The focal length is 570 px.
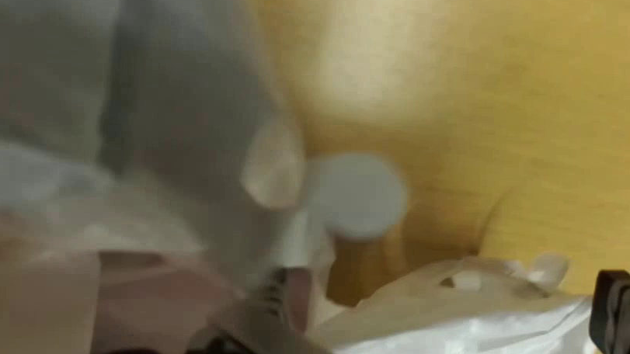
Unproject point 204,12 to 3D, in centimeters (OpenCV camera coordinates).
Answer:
(-4.1, -6.1, 21.8)

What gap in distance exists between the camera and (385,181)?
27.5 cm

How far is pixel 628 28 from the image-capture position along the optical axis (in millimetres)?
268

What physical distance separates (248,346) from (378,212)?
183 mm

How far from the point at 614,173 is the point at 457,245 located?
0.317 feet

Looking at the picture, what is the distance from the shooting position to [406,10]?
0.236 m

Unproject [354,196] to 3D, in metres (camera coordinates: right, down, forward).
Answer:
(0.019, 0.009, 0.273)

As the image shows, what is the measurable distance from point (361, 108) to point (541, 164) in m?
0.110

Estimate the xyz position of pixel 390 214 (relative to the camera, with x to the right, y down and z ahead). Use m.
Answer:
(0.038, 0.019, 0.286)

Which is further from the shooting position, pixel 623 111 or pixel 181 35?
pixel 623 111

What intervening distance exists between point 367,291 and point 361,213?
55mm

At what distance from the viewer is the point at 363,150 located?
0.868 feet

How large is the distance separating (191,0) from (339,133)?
0.084 metres

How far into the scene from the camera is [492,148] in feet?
0.930

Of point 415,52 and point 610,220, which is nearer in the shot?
point 415,52

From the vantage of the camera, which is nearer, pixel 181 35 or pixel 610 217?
pixel 181 35

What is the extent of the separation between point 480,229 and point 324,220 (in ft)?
0.309

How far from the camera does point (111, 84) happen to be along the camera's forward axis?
219mm

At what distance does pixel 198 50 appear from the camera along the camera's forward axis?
0.224 m

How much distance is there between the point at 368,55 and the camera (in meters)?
0.242

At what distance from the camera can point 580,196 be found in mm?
316
